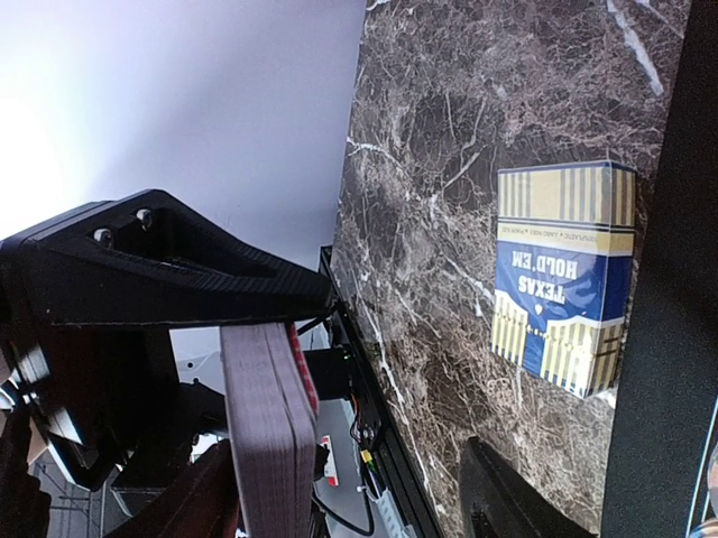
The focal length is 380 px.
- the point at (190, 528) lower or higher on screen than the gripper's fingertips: Lower.
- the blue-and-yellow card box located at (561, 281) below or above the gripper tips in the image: Above.
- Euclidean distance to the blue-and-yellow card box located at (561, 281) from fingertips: 10.5 cm.
